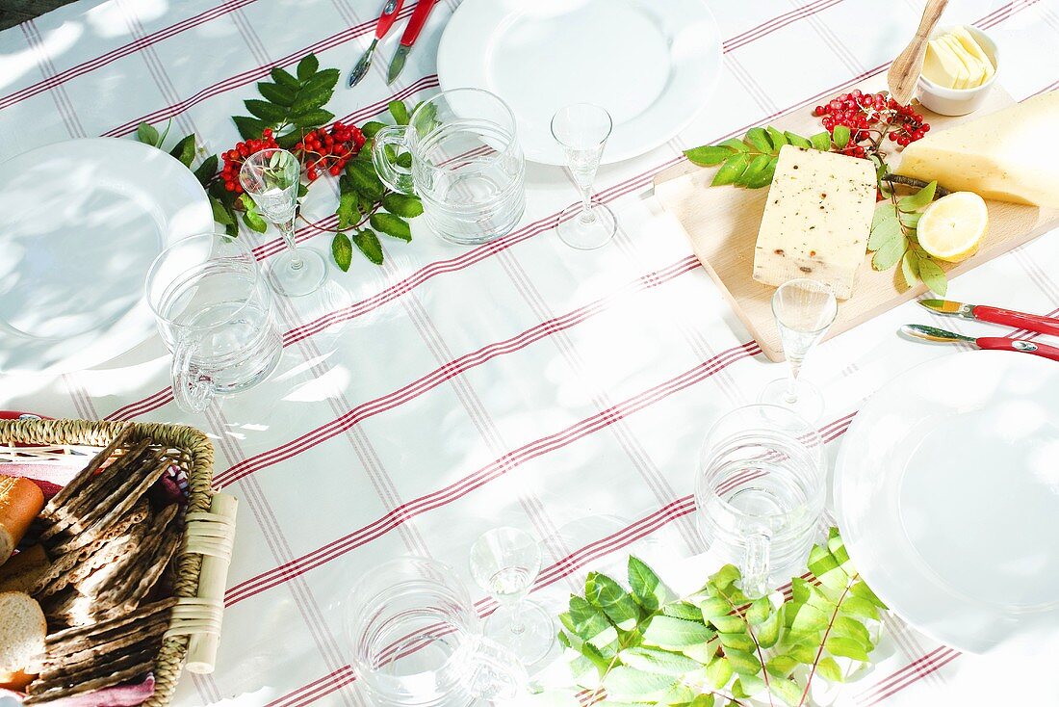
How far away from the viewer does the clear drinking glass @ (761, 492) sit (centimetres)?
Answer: about 117.2 centimetres
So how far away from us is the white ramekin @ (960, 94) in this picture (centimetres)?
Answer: about 133.0 centimetres
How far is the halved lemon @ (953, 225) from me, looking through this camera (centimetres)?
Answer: about 125.0 centimetres
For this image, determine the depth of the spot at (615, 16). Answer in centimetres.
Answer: about 141.9 centimetres
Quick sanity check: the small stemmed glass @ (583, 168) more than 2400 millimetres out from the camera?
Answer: nope
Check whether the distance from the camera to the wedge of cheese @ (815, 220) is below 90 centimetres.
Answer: nope
